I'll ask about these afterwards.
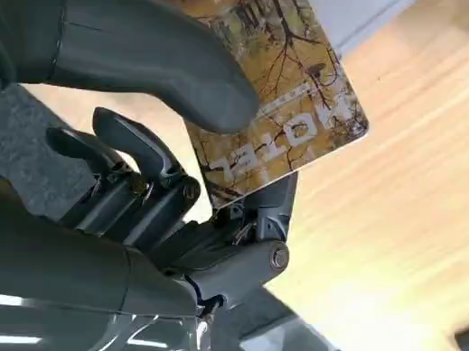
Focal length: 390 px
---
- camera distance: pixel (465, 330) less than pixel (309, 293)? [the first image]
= nope
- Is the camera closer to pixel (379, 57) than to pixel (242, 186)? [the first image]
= nope
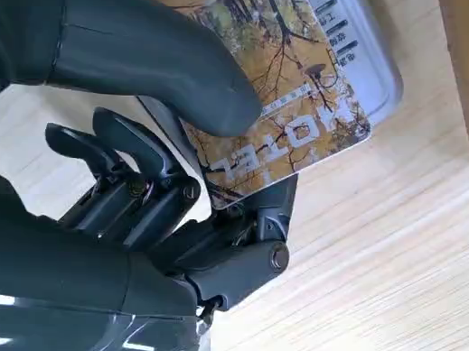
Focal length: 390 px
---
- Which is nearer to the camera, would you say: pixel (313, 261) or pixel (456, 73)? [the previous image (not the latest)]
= pixel (456, 73)
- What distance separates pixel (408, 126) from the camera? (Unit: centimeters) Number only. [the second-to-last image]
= 20.5
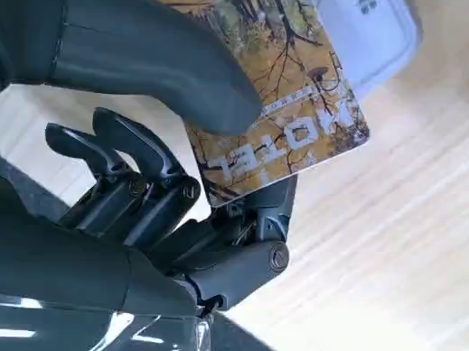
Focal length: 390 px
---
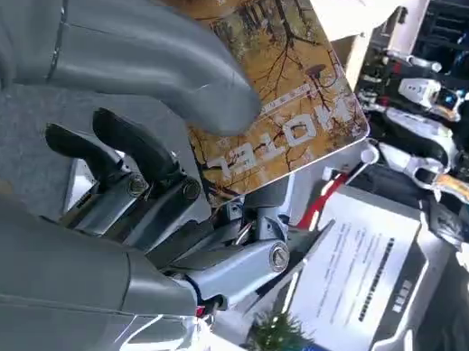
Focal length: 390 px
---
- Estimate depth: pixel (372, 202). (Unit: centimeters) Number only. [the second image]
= 18.8
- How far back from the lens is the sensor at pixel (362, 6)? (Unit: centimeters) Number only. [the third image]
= 13.9
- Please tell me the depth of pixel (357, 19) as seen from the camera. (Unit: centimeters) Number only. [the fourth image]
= 85.2
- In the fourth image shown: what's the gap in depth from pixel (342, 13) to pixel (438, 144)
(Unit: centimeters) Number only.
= 95.1
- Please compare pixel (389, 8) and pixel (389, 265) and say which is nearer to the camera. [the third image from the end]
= pixel (389, 8)
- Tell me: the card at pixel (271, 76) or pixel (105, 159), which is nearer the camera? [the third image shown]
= card at pixel (271, 76)
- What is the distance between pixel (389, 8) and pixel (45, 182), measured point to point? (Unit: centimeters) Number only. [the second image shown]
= 16.3
